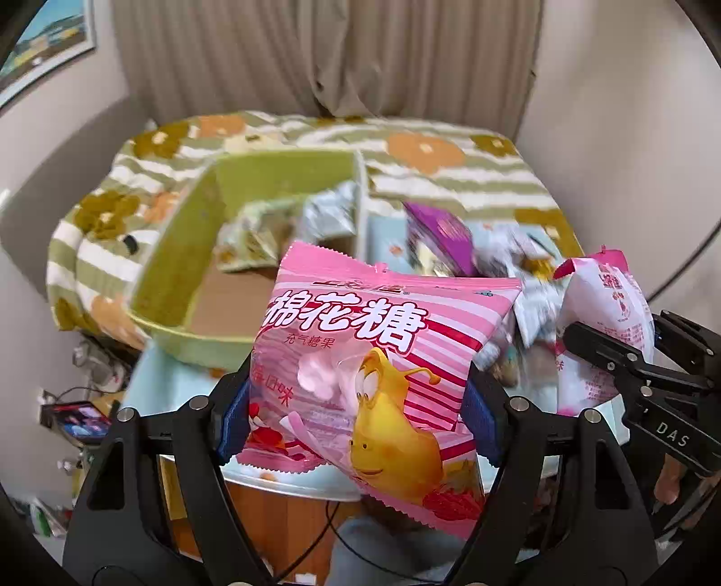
(1) What's the camera's distance to the pink striped marshmallow bag at pixel (373, 360)?
Solution: That's 91 mm.
(2) What is the true 3D distance from the open green box at pixel (189, 252) to the tabletop at pixel (149, 382)?
Solution: Estimated: 186 mm.
(3) Along the viewing direction, how far away is the open green box at pixel (189, 252)?
Solution: Close to 334 mm.
(4) what is distance of the tabletop at pixel (149, 382) to the camera
Solution: Close to 247 mm.
(5) Looking at this photo, what's the depth of point (312, 258)?
Solution: Point (312, 258) sits about 138 mm away.
(6) How far back is point (505, 96) relative to point (344, 342), as seen by the camera?
Solution: Around 922 mm, I think.
